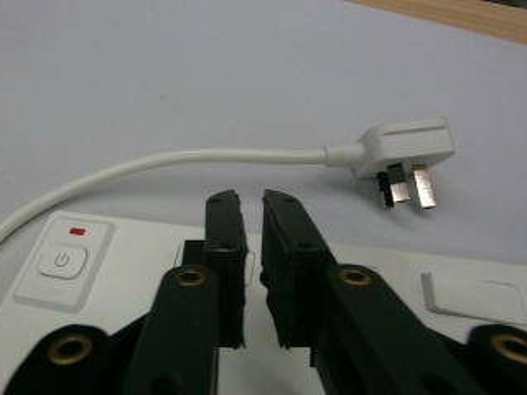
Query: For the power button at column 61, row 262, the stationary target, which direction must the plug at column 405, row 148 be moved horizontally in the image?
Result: left
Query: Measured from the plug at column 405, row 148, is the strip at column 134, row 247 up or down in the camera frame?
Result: down
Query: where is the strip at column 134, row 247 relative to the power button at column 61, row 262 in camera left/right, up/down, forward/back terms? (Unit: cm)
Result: right: 2.7 centimetres, up: 0.5 centimetres, forward: 0.4 centimetres
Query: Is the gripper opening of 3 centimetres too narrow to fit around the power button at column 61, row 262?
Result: no
